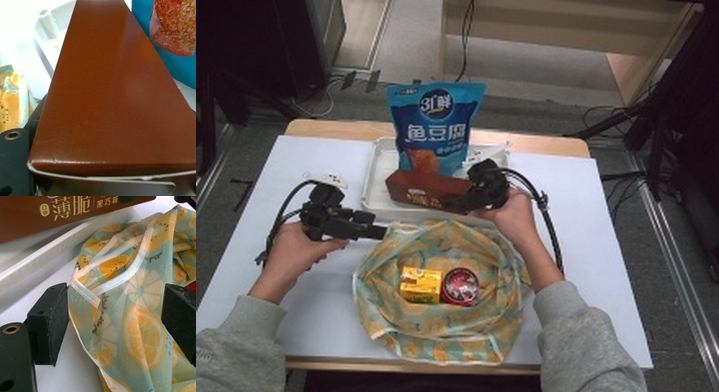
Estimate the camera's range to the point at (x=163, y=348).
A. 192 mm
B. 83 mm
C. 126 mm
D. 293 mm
C
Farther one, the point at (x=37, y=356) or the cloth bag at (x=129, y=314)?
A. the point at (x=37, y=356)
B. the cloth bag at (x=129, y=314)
B
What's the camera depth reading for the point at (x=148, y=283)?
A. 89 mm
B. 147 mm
B
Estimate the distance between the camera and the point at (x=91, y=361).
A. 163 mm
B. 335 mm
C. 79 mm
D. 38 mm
A
